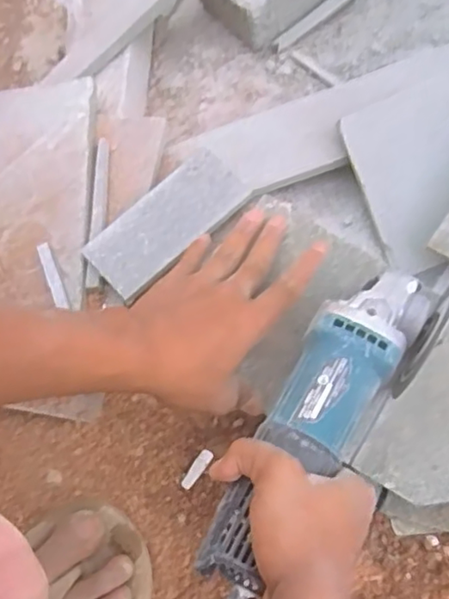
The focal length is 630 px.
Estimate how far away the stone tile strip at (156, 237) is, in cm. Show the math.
Edges: (101, 279), (230, 169)
Physical span ≈ 15.2 cm
Span in the image = sqrt((230 - 101)^2 + (279 - 169)^2) = 170 px
Depth = focal length * physical span / span in the image = 630 * 15.2 / 170 = 56.3 cm
